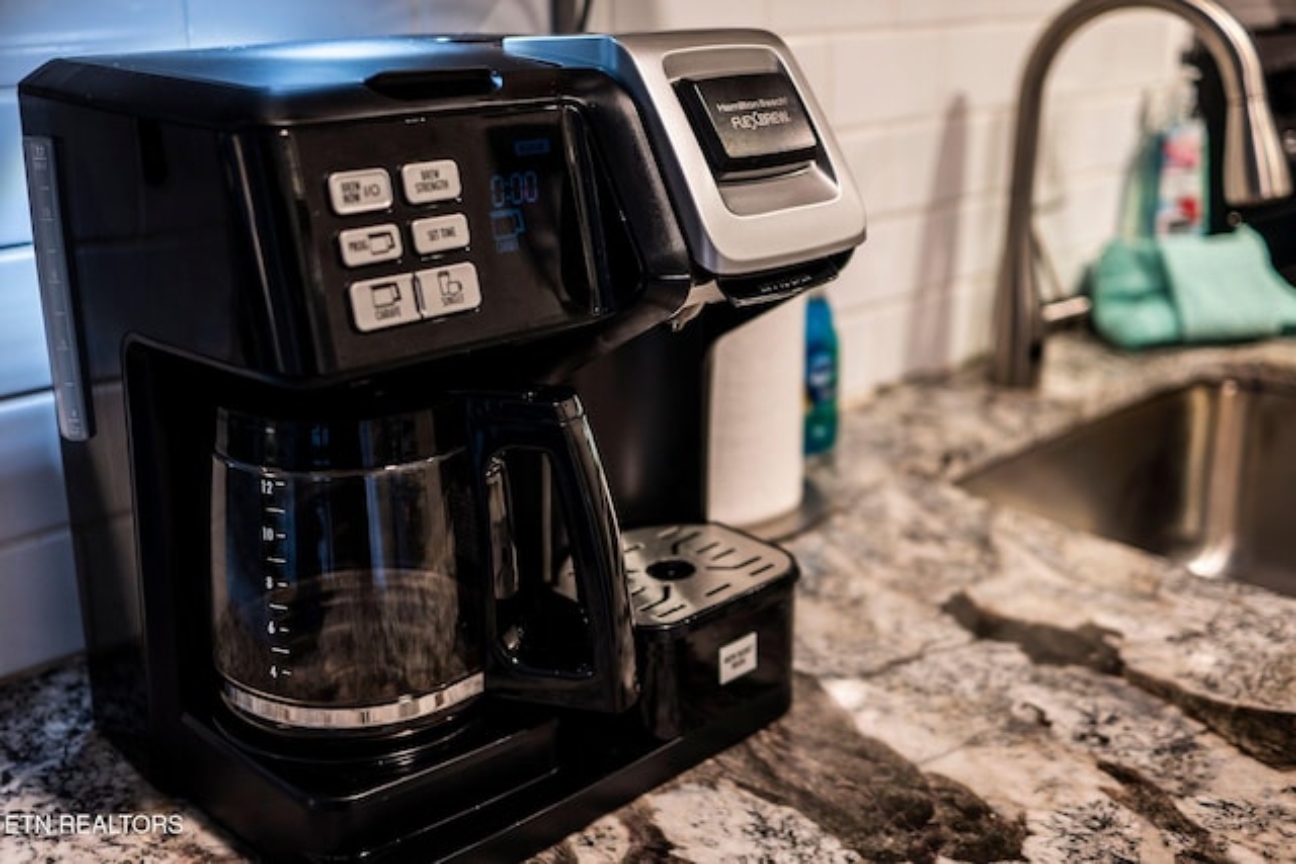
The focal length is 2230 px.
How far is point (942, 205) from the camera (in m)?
1.886
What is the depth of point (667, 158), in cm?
106.1
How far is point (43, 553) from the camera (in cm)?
128.8
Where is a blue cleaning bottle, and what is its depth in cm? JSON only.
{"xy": [821, 377], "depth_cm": 167.7}
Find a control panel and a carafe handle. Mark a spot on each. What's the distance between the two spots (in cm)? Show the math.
Control panel: at (448, 227), depth ≈ 99.8 cm
Carafe handle: at (586, 539), depth ≈ 106.1 cm
Gap across the image ≈ 15.4 cm
Depth gap = 106.1 - 99.8 = 6.3 cm
Total distance = sqrt(gap across the image^2 + depth gap^2) = sqrt(15.4^2 + 6.3^2) = 16.6 cm
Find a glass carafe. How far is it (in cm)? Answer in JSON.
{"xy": [406, 565], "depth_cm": 108.9}
